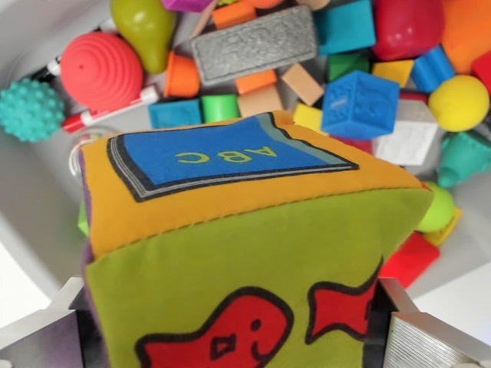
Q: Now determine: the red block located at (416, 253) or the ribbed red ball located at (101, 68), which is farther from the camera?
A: The red block
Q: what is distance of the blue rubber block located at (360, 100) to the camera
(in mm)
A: 388 mm
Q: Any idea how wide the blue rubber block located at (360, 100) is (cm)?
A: 7.6 cm
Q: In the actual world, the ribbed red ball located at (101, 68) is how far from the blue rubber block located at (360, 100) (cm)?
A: 26.0 cm
